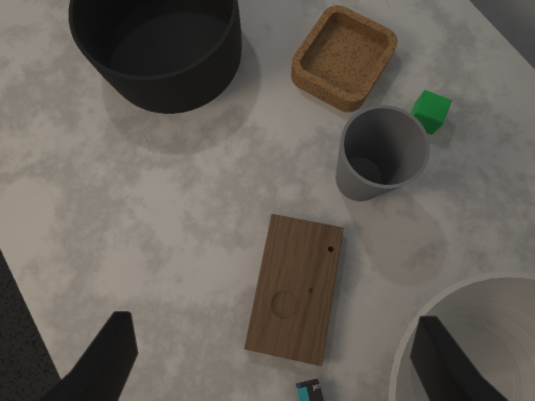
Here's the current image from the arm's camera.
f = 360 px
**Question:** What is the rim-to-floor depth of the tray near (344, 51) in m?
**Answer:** 0.016

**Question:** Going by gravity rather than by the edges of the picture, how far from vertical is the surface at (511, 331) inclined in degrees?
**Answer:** 28

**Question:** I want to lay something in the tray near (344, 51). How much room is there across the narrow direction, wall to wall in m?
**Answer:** 0.073

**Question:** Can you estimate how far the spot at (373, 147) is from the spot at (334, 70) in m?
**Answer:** 0.108

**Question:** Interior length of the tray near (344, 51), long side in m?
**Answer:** 0.083

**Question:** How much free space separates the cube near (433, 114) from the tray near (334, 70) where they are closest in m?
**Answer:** 0.049

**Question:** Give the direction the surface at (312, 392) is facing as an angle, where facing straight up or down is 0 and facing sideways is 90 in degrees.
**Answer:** 0

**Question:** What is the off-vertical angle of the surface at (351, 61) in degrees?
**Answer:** 90

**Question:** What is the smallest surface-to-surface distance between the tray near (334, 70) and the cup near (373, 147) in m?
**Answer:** 0.049

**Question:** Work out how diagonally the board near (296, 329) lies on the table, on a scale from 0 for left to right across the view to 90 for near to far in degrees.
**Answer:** 79

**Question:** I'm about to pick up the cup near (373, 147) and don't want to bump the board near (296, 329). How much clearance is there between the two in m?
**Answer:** 0.033

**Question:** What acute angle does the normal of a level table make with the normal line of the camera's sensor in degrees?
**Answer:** 13

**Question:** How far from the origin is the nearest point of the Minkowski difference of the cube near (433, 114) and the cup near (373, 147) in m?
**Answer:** 0.052

